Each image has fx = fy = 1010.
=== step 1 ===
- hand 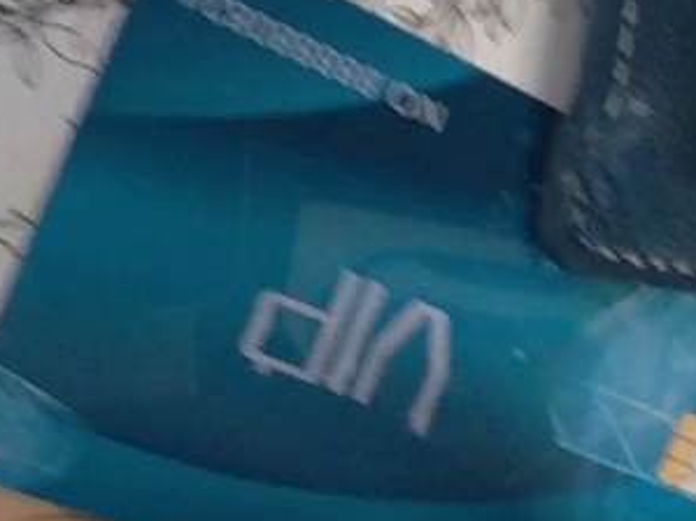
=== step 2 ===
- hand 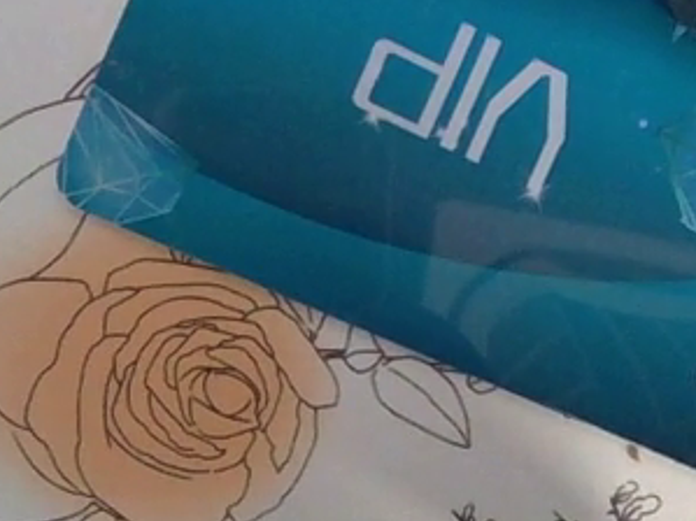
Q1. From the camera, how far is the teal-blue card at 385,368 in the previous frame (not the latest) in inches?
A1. around 3.9 inches

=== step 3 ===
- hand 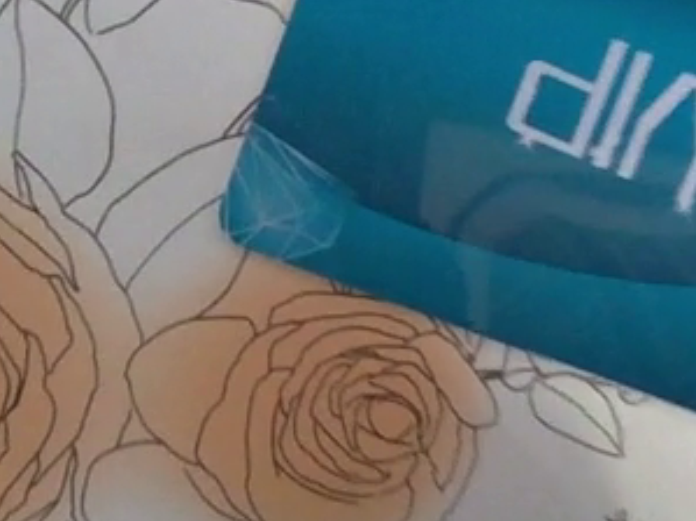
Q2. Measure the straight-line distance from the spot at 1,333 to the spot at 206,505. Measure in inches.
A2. around 1.0 inches

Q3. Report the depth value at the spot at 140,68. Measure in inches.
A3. around 3.5 inches

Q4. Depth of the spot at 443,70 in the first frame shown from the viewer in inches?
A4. around 3.9 inches

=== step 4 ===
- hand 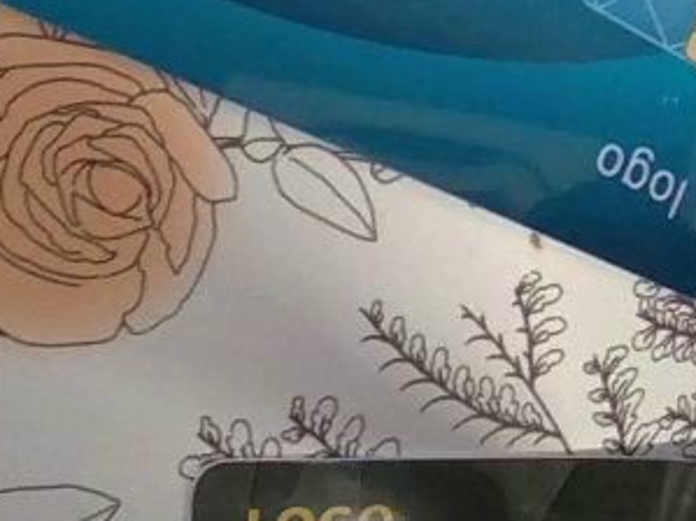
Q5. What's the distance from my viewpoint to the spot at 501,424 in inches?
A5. around 4.1 inches

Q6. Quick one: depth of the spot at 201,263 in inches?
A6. around 3.6 inches

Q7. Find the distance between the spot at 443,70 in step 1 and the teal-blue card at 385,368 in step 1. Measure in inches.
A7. around 1.2 inches

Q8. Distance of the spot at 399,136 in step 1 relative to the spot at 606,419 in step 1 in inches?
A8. around 1.5 inches

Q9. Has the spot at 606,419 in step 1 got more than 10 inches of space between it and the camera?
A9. no

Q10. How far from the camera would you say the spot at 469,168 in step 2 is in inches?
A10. around 3.8 inches

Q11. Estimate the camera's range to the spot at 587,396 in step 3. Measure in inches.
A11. around 3.9 inches

